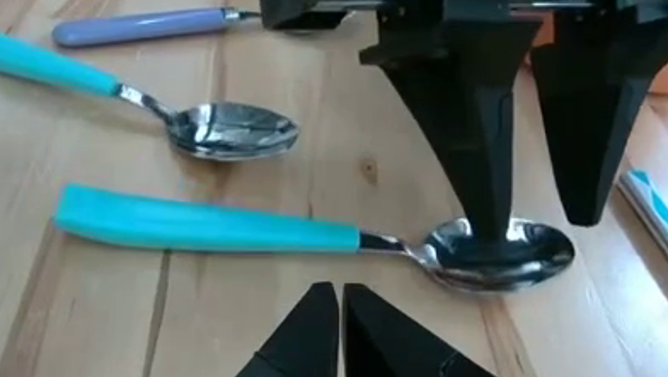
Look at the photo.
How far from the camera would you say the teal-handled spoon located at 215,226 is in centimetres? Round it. 20
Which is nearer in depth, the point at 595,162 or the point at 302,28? point at 302,28
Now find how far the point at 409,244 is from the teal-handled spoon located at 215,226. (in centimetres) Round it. 8
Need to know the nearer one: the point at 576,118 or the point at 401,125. point at 576,118
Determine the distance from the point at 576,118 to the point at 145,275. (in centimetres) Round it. 17
